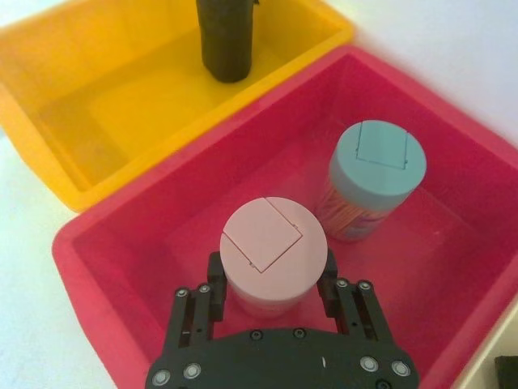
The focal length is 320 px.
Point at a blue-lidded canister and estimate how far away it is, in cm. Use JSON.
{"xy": [380, 166], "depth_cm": 17.0}
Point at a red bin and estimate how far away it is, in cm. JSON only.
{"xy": [122, 268], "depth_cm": 21.5}
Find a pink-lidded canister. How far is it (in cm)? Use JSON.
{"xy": [274, 254], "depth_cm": 15.4}
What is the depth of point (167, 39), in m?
0.317
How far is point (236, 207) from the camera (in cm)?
24.3
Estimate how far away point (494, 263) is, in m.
0.175
